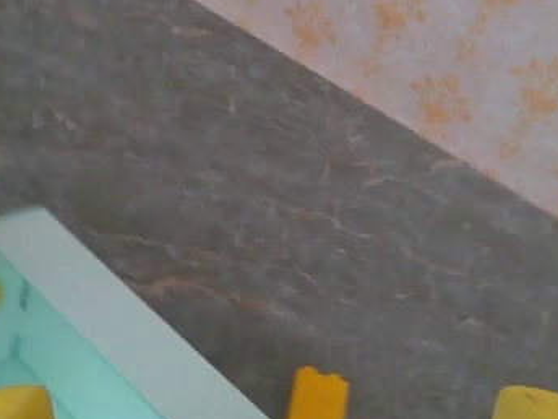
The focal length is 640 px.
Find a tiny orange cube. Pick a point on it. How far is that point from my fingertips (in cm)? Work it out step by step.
Where the fingertips would meet: at (275, 415), depth ≈ 9.3 cm
Tiny orange cube: at (317, 408), depth ≈ 37.0 cm
Ahead = object depth − fingertip depth = 37.0 − 9.3 = 27.7 cm
Right of the fingertips ≈ 2.6 cm
Down from the fingertips ≈ 10.0 cm
Total distance = √(ahead² + right² + down²) = √(27.7² + 2.6² + 10.0²) = 29.6 cm
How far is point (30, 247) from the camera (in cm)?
27.3
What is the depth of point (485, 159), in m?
0.563
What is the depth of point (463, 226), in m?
0.514
